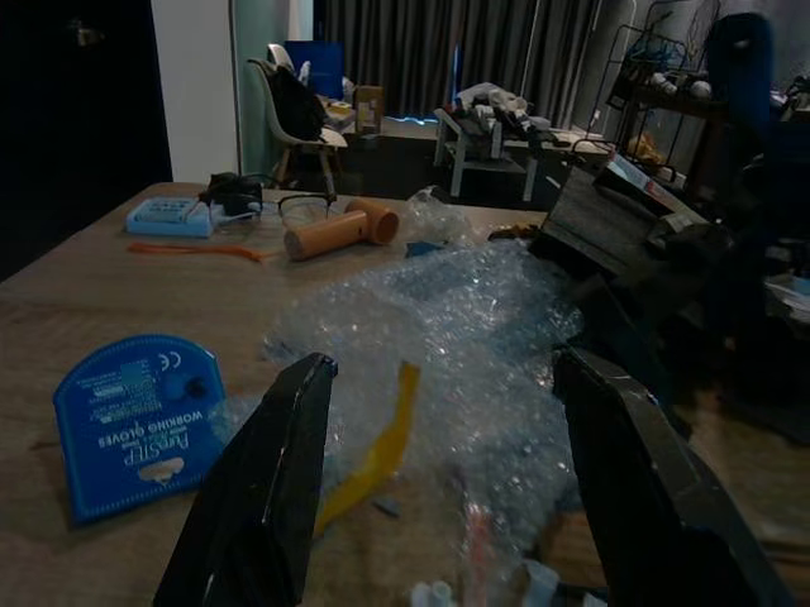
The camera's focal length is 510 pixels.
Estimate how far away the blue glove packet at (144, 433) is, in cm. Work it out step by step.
Physical size ≈ 7.9 cm
Edges: (130, 337), (154, 500)
Size in pixels = √((154 - 130)² + (500 - 337)²) = 165 px
Distance = focal length × physical size / size in pixels = 510 × 7.9 / 165 = 24.4 cm
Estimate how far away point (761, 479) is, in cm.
28.0
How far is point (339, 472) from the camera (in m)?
0.215
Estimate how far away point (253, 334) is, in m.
0.363
